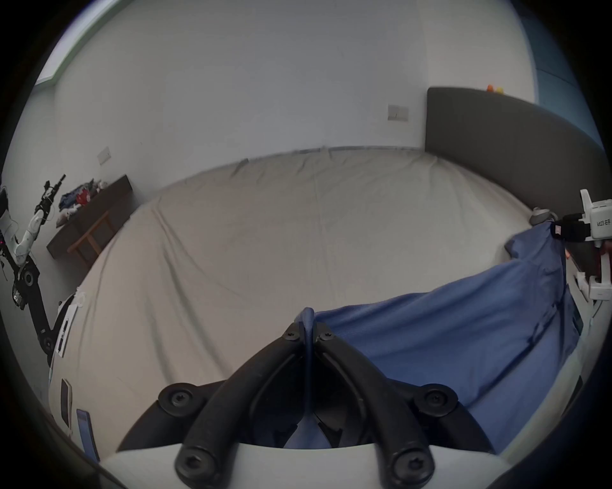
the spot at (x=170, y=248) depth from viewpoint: 41 cm.
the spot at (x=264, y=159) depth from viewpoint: 97 cm.
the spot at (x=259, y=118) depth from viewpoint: 87 cm.
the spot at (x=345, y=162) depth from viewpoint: 79 cm.
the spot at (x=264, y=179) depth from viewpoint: 71 cm.
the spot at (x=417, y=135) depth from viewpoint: 102 cm.
